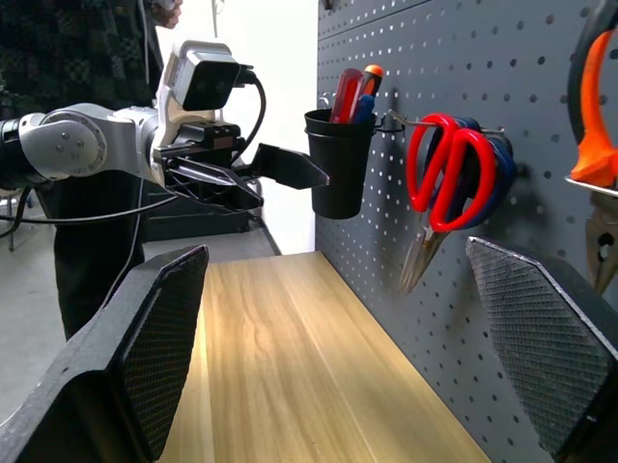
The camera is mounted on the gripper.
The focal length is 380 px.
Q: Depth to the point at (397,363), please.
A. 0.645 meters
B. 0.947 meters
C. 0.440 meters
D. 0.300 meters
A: C
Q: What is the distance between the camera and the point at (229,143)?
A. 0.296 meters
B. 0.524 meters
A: A
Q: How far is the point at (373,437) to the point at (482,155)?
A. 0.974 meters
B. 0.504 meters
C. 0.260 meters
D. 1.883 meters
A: C
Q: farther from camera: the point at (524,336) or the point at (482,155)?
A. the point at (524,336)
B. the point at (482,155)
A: B
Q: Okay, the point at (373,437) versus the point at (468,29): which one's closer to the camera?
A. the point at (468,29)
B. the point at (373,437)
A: A
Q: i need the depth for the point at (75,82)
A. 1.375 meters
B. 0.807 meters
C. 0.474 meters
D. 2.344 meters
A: B
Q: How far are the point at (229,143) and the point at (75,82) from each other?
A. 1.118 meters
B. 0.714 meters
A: B
